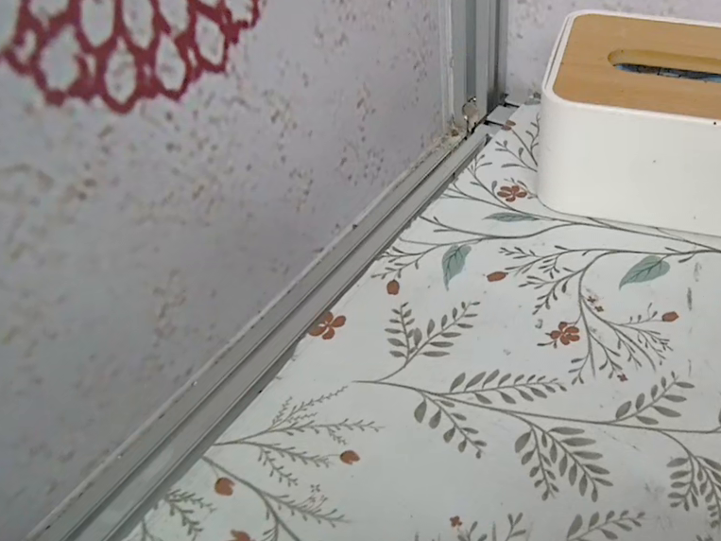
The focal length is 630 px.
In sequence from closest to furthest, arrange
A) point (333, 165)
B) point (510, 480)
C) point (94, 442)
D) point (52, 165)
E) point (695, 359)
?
point (510, 480) → point (695, 359) → point (52, 165) → point (94, 442) → point (333, 165)

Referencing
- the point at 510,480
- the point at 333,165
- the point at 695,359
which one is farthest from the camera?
the point at 333,165

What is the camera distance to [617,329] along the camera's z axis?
26.2 centimetres

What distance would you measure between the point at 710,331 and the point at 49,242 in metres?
0.266

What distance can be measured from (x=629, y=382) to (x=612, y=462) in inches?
1.51

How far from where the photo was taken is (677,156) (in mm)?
286

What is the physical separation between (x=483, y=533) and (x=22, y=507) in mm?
191

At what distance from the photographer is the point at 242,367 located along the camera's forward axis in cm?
29.0

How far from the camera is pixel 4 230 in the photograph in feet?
0.854

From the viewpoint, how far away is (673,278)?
0.915 feet

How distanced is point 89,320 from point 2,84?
89mm

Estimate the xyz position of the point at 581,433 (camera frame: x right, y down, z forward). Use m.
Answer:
(0.084, 0.059, 0.226)

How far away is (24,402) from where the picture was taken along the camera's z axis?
0.281 meters

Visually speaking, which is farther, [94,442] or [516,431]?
[94,442]

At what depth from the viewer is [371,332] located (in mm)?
289

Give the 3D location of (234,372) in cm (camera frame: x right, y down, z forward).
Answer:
(-5.0, 4.2, 29.1)

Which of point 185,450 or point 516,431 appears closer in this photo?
point 516,431

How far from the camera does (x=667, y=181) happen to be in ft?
0.962

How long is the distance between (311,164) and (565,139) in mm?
142

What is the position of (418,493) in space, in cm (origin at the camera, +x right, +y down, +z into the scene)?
(2.1, 7.5, 22.3)

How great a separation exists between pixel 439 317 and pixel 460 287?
0.021 meters

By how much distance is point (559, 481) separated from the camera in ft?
0.703

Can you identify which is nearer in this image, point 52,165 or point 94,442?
point 52,165
